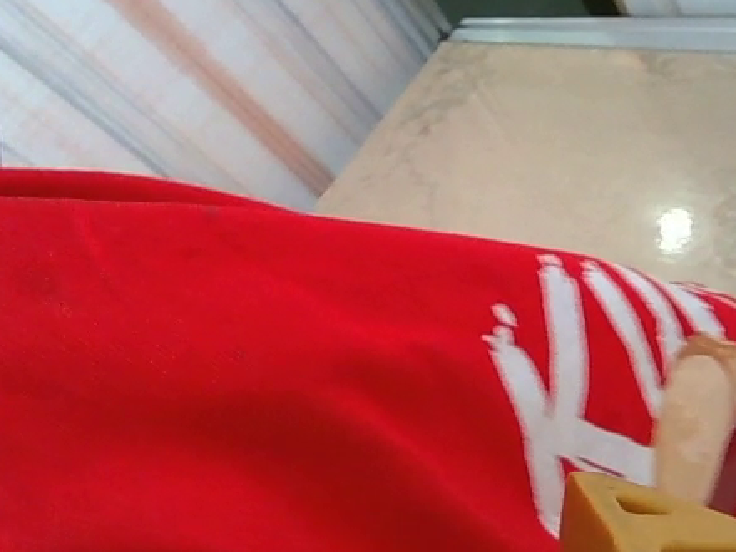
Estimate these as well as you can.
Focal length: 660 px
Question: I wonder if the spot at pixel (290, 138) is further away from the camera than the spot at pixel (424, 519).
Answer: Yes.

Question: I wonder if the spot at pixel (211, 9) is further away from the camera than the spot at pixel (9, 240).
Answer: Yes.

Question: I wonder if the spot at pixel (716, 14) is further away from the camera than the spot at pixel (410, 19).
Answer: No.

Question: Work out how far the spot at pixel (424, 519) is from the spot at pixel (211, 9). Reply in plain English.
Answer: Taking depth into account, the spot at pixel (424, 519) and the spot at pixel (211, 9) are 0.735 m apart.

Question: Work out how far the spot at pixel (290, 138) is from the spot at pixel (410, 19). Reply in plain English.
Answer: Measured in 3D, the distance from the spot at pixel (290, 138) to the spot at pixel (410, 19) is 0.219 m.

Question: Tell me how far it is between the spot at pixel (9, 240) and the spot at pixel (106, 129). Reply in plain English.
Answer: A string stretched from the spot at pixel (9, 240) to the spot at pixel (106, 129) would measure 0.684 m.

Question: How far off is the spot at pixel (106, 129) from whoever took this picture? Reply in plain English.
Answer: The depth of the spot at pixel (106, 129) is 0.707 m.

